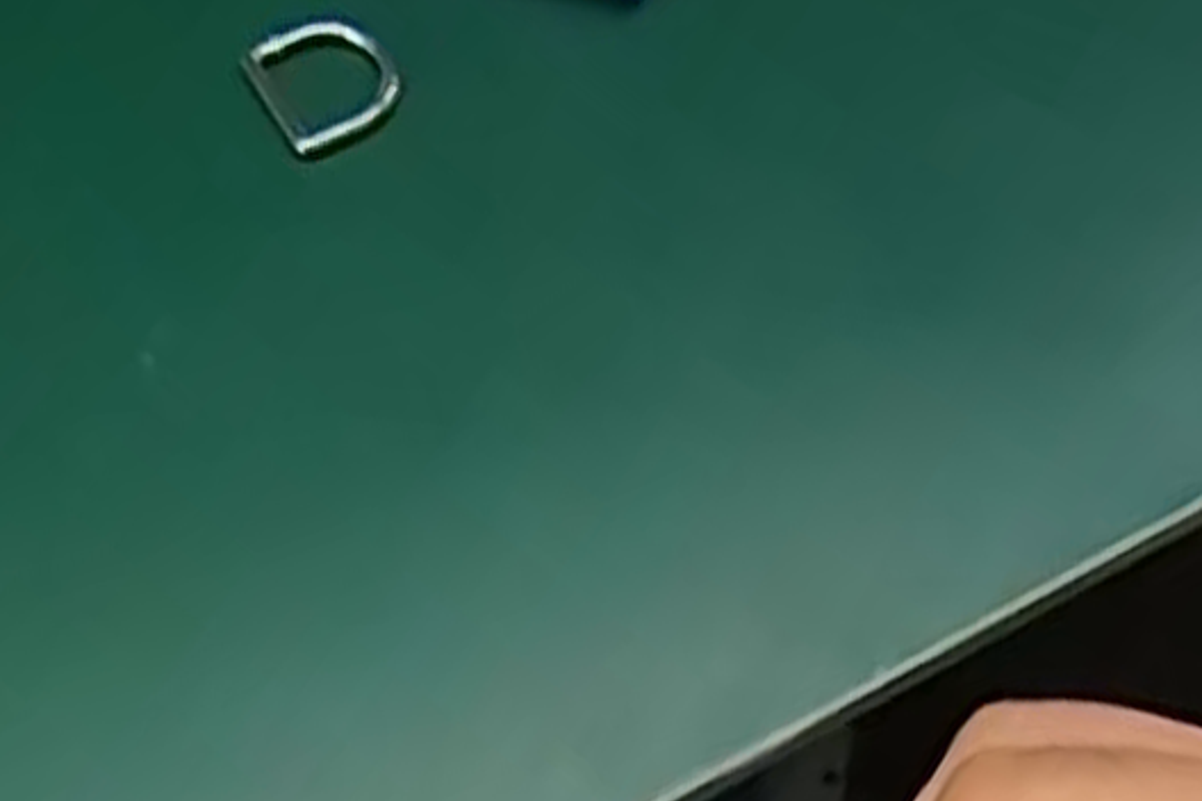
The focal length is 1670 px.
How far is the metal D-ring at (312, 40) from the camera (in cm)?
38.1
